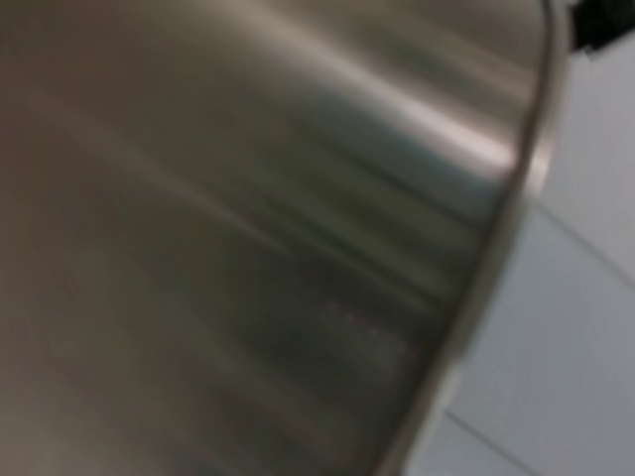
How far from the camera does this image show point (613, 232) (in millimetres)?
790

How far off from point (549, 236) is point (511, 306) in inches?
5.26

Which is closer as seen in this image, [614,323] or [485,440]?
[485,440]

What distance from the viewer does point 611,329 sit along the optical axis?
74.3 cm

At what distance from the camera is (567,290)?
776mm

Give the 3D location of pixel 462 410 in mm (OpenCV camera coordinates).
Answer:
(140, 173, 612)

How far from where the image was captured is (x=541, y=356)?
70.6 centimetres

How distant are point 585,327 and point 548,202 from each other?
0.17m

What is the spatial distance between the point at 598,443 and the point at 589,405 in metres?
0.04

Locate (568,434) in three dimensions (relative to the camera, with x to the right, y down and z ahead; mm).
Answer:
(264, 212, 658)

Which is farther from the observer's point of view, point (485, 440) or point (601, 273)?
point (601, 273)

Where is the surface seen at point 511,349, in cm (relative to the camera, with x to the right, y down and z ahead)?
(21.3, 12.6, 68.9)

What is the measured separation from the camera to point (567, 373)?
699mm

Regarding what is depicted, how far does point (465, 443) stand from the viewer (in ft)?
1.95

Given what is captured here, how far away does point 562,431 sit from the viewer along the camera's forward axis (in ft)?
2.16

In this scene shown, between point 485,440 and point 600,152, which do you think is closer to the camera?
point 485,440

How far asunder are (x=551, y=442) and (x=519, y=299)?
6.63 inches

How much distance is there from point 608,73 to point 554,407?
384 millimetres

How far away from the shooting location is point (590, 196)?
80.3cm

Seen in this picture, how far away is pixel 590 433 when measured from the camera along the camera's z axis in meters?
0.67

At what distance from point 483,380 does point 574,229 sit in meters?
0.28
